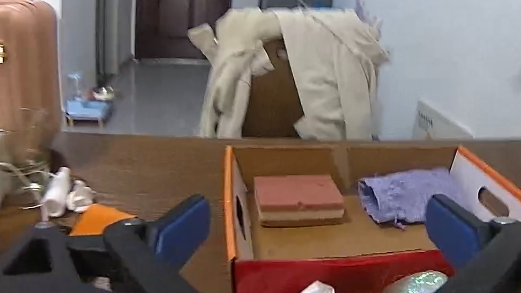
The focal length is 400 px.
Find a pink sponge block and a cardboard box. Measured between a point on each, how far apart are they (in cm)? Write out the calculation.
Pink sponge block: pixel (295, 199), depth ~ 44.2 cm
Cardboard box: pixel (283, 270), depth ~ 27.8 cm
Difference in the image plane ~ 1.4 cm
Depth difference = 44.2 - 27.8 = 16.4 cm
Distance = sqrt(difference in the image plane**2 + depth difference**2) = sqrt(1.4**2 + 16.4**2) = 16.5 cm
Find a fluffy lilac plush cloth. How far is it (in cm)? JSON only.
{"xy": [396, 197], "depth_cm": 47.3}
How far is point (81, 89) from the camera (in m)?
2.640
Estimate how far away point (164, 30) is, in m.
4.365
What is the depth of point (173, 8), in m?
4.338
